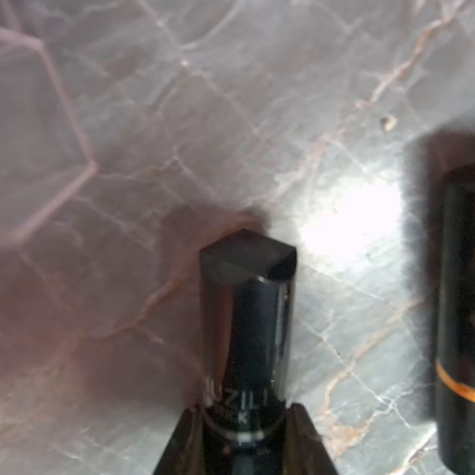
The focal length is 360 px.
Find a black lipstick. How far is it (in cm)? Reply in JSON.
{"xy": [246, 266], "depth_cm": 7.1}
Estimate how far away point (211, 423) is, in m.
0.082
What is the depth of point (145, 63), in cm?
6.9
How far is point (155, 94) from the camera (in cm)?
7.1
